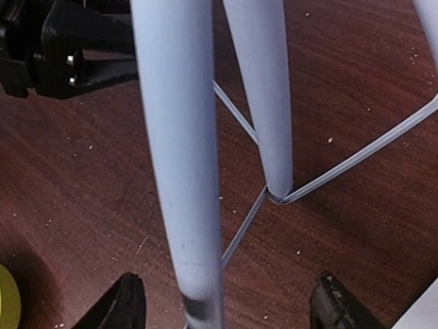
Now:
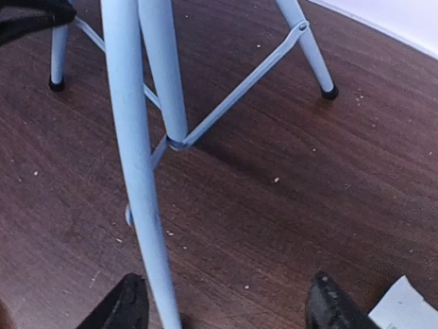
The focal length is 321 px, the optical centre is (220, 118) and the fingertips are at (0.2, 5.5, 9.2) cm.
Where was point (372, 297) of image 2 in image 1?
[429, 273]
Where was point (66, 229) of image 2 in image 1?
[117, 197]
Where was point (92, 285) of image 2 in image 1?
[139, 252]
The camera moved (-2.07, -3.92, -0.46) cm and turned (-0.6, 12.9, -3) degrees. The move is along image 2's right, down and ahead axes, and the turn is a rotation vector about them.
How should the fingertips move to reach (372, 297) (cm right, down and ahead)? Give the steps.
In image 1: (429, 273)
Lens distortion: too large to triangulate
Estimated depth ≈ 24.2 cm
Right of the camera ≈ 14.0 cm
Down from the camera ≈ 16.6 cm
From the fingertips = (right, down, depth) - fingertips = (14.0, 16.6, 24.2) - (0.2, 5.5, 9.2) = (13.8, 11.1, 15.0) cm
Between the fingers? no
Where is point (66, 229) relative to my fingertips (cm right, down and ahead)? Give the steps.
In image 1: (117, 197)
Lens distortion: too large to triangulate
Estimated depth ≈ 27.2 cm
Right of the camera ≈ -14.9 cm
Down from the camera ≈ 10.7 cm
From the fingertips = (right, down, depth) - fingertips = (-14.9, 10.7, 27.2) - (0.2, 5.5, 9.2) = (-15.1, 5.2, 18.0) cm
Between the fingers? no
